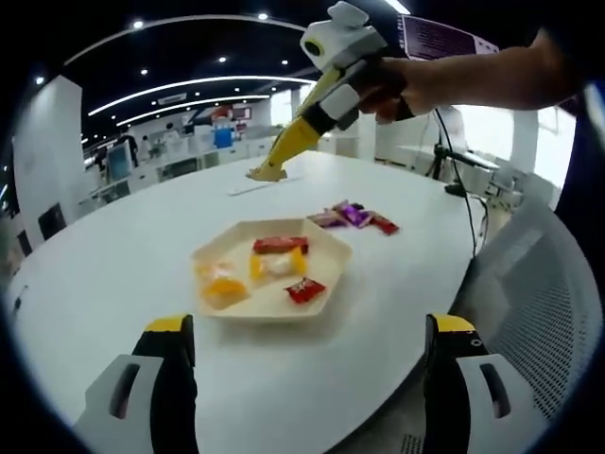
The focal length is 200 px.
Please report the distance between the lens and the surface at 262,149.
96.2 in

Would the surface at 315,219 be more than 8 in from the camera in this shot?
yes

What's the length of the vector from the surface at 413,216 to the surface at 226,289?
16.3 in

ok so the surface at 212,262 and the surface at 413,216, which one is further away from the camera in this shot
the surface at 413,216

